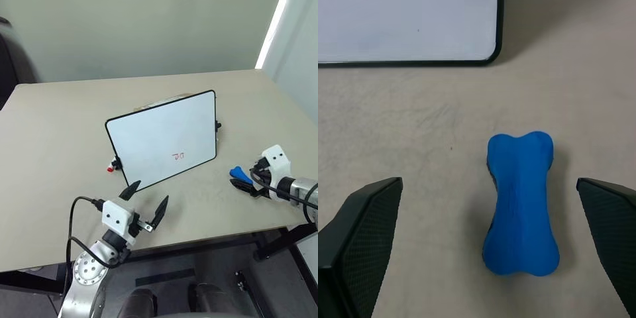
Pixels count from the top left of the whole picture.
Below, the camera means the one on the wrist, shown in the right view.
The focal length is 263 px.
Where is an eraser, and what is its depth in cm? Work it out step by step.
Location: (520, 202)
Edge pixels: (521, 136), (521, 271)
Span in pixels = 271 - 136 = 135 px
Actual span ≈ 6.7 cm
Distance from the camera = focal length · actual span / span in pixels = 263 · 6.7 / 135 = 13.1 cm
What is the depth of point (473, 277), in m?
0.123
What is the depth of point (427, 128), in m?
0.164
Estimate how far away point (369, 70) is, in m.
0.187
